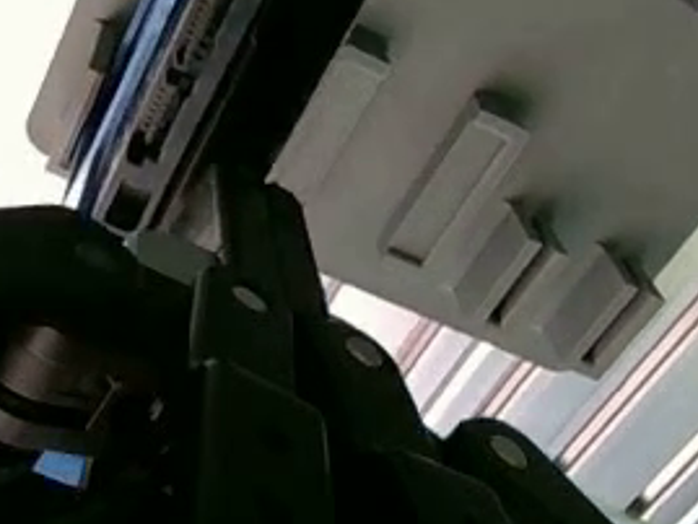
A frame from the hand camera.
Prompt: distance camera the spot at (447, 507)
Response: 9.8 centimetres

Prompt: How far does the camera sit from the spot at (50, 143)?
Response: 31.2 centimetres

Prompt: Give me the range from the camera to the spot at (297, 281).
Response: 14.0 centimetres

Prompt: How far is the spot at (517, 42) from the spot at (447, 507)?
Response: 23.4 centimetres

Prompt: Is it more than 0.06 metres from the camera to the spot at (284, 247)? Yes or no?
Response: yes

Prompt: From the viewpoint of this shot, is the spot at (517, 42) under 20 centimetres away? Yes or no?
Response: no

